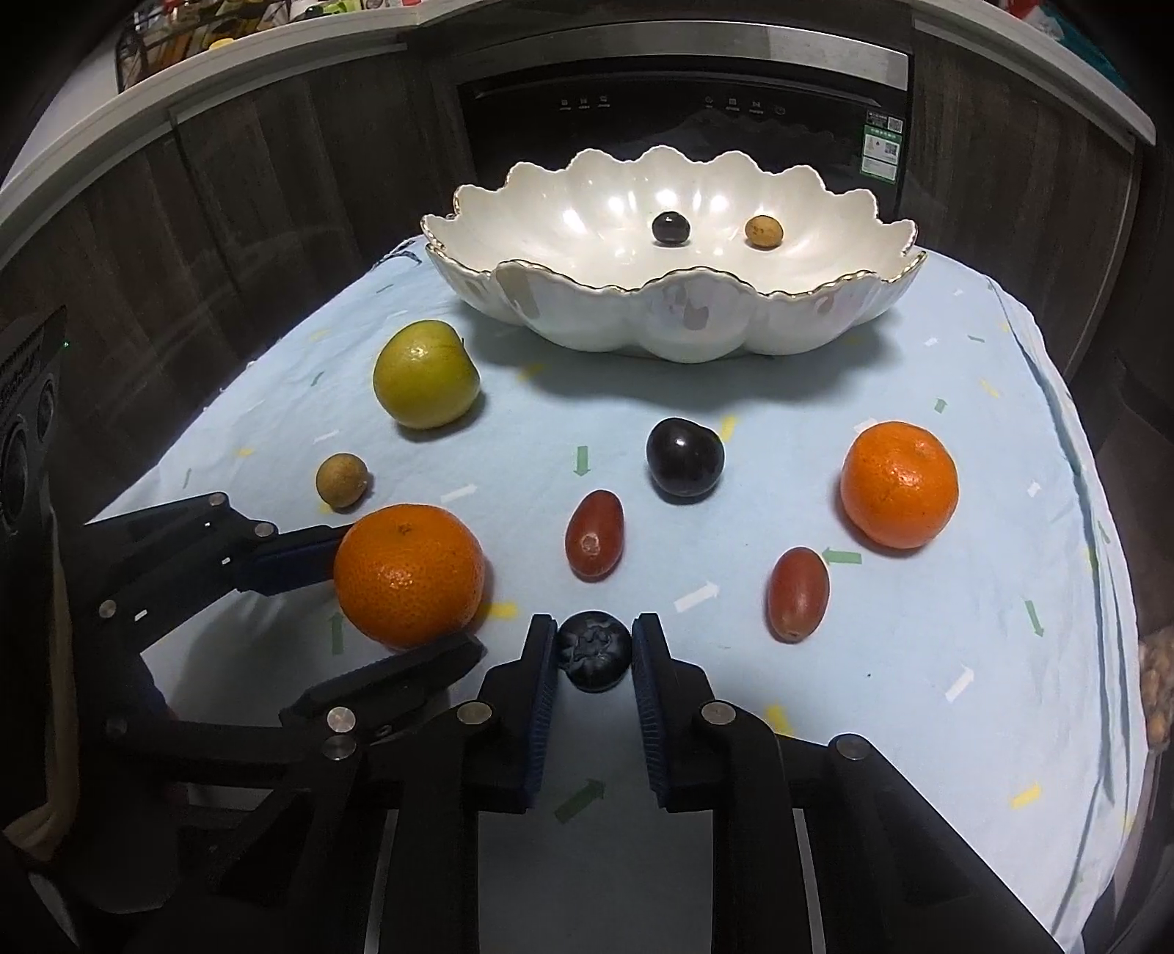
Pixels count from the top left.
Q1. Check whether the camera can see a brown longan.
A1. Yes.

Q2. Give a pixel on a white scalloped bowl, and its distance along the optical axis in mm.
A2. <661, 323>, 148 millimeters

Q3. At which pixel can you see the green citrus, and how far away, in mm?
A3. <426, 384>, 166 millimeters

